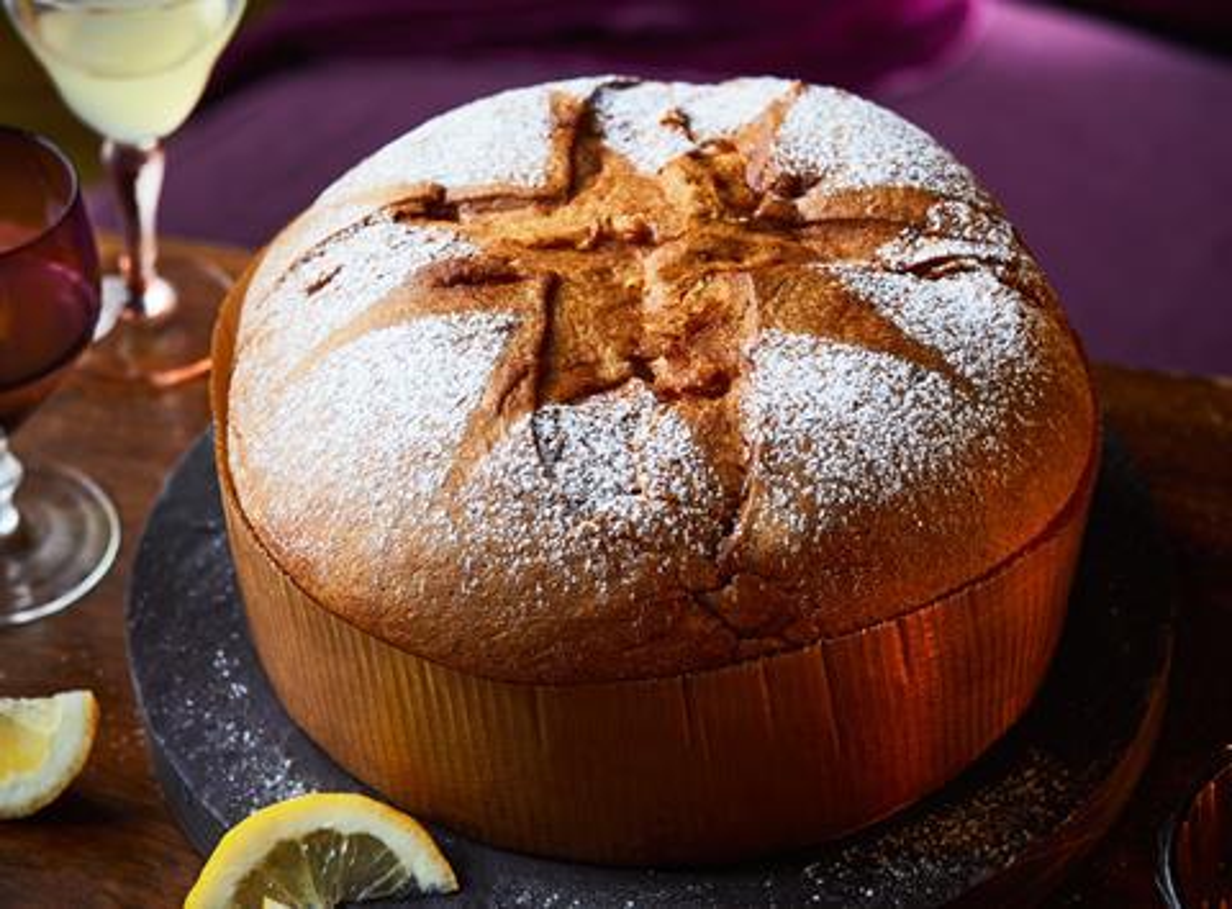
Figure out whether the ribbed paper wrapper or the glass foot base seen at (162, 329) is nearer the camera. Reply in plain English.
That's the ribbed paper wrapper.
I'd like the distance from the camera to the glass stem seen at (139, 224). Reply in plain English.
I'd estimate 94.4 cm.
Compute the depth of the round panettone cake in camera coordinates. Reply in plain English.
Around 69.0 cm.
